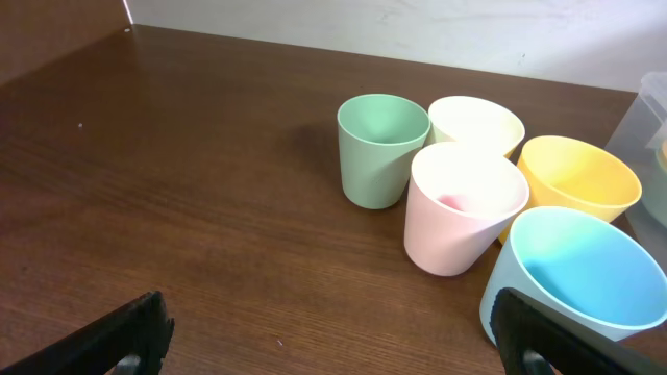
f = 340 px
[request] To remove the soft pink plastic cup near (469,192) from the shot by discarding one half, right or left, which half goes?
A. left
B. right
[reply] B. right
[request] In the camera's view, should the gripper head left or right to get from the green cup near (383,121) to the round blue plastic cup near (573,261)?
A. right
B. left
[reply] A. right
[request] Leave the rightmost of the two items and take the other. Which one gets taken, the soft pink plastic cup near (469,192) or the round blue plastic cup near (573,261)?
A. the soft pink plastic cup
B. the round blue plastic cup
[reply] A. the soft pink plastic cup
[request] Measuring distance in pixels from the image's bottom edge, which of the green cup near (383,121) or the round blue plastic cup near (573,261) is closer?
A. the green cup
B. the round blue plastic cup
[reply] B. the round blue plastic cup
